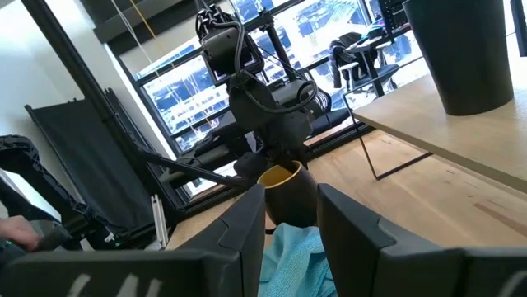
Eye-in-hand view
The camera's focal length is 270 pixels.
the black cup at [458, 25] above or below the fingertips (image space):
Above
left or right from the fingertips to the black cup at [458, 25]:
Right
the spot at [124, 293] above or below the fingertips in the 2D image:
Below
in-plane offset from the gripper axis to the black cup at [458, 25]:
Right: 0.161 metres; up: 0.076 metres
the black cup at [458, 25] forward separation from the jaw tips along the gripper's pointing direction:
0.169 metres
